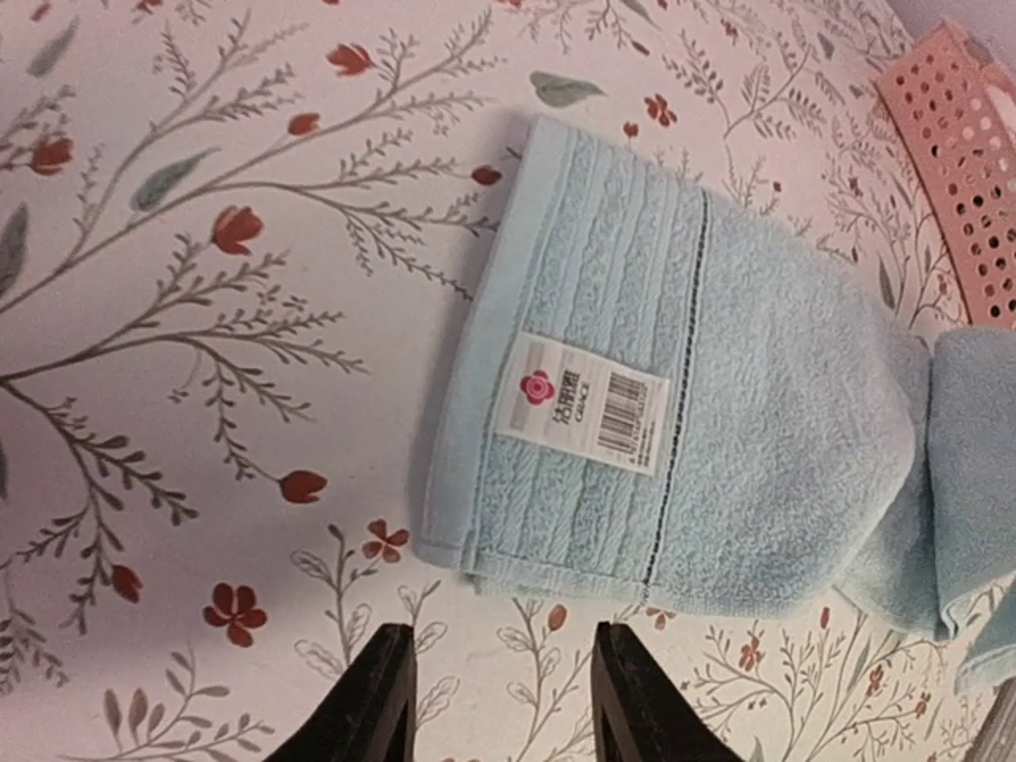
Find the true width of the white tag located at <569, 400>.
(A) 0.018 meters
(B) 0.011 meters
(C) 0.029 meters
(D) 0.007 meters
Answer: C
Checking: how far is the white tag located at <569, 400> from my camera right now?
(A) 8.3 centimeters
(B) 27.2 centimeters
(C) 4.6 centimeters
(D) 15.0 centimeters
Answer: D
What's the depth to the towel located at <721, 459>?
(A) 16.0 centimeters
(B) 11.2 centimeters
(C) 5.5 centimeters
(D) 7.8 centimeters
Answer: A
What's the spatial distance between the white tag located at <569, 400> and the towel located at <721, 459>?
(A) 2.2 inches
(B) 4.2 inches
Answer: A
